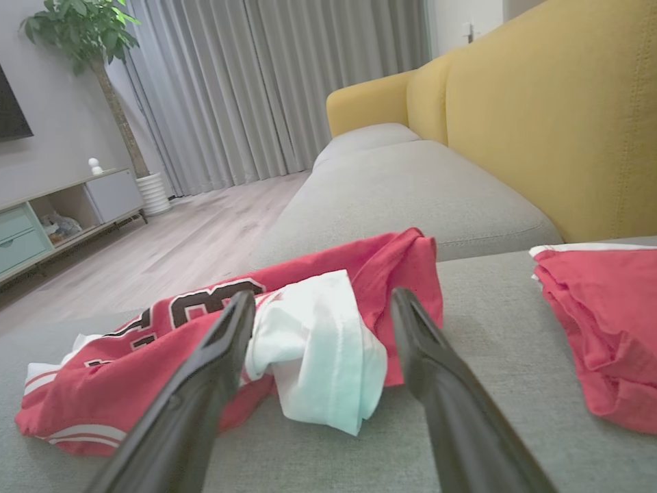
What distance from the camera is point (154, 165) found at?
3568 mm

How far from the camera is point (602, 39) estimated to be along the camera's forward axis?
1.503 ft

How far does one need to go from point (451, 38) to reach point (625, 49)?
89.62 inches

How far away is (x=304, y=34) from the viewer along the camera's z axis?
3.221 metres

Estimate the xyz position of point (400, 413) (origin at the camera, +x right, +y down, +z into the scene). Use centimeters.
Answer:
(4.5, 10.6, 20.6)

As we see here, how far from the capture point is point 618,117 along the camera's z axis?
0.451 meters

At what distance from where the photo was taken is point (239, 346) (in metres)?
0.087

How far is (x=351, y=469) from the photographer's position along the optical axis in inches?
7.05

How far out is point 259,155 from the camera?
364.7cm

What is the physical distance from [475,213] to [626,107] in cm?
23.4

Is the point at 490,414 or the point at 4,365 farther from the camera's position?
the point at 4,365

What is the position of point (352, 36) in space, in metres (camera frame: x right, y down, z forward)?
(0.211, -1.899, 3.201)

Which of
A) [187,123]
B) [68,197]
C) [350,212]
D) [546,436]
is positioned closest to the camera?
[546,436]

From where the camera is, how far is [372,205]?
0.698 m

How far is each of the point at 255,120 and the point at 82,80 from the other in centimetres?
151.0

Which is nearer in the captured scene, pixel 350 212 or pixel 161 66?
pixel 350 212

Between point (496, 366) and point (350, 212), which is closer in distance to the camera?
point (496, 366)

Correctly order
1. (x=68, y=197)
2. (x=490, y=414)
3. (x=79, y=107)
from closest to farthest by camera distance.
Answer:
(x=490, y=414)
(x=68, y=197)
(x=79, y=107)

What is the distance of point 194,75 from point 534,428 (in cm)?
396.9

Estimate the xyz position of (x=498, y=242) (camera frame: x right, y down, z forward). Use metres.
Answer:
(0.271, -0.006, 0.546)

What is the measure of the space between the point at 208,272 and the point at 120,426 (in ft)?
4.682

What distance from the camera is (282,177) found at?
354.7 cm

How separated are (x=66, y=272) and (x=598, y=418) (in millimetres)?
2621
